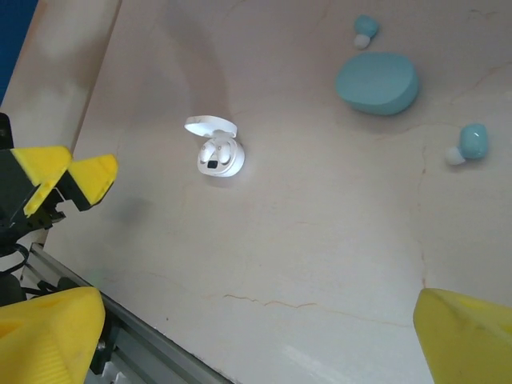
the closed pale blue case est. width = 0.059 meters
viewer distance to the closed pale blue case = 0.222 meters
